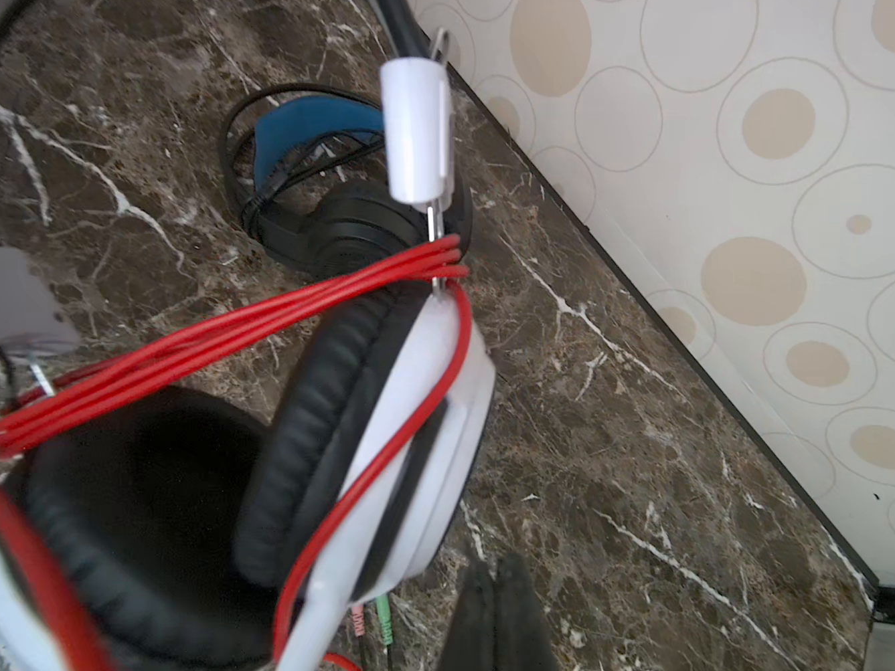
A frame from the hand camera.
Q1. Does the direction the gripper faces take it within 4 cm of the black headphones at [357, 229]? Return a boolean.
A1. false

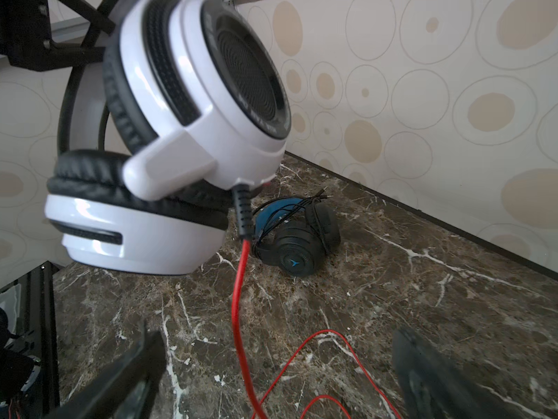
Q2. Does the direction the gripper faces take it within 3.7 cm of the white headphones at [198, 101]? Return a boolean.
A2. false

